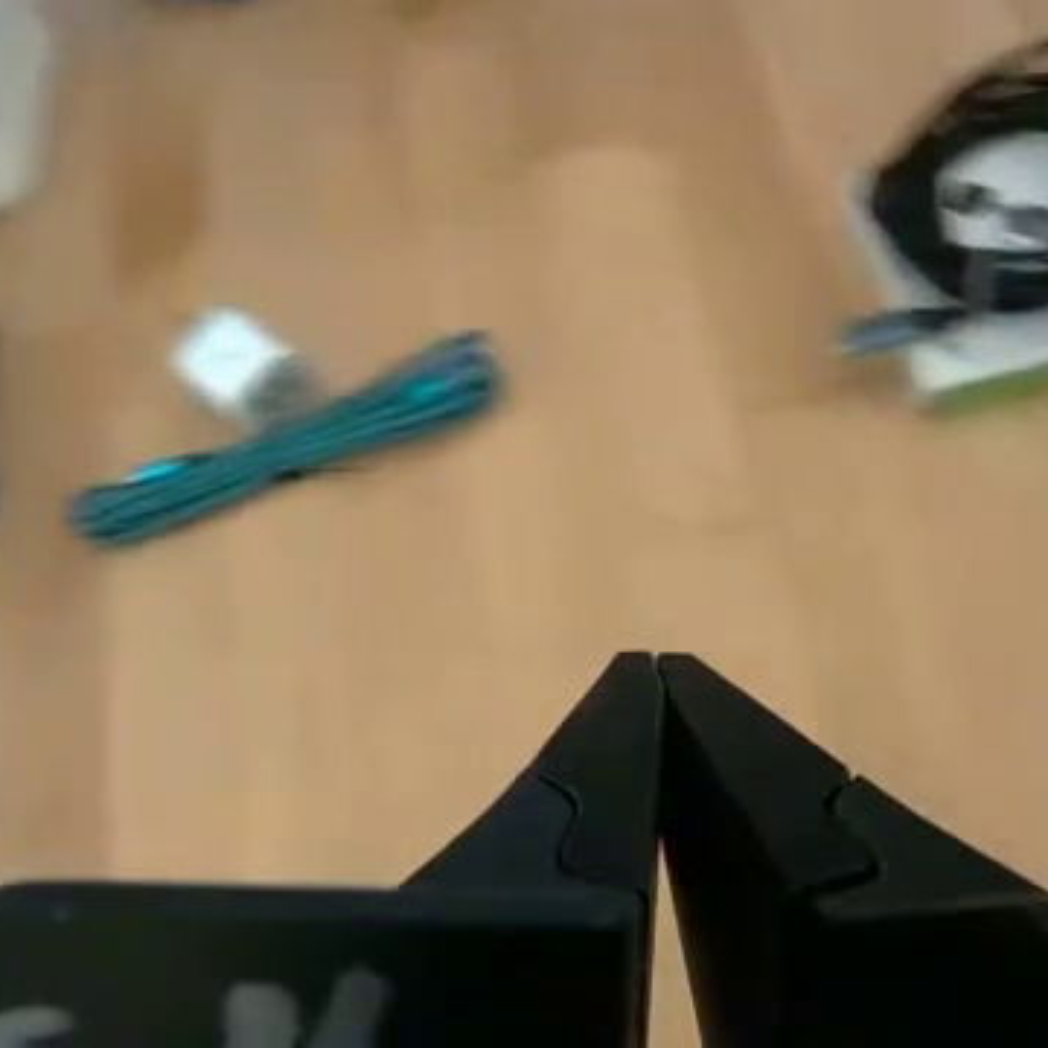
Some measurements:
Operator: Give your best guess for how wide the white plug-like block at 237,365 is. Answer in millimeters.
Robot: 33 mm
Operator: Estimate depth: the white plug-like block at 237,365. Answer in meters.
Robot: 0.333 m
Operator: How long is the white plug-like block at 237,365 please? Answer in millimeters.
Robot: 47 mm
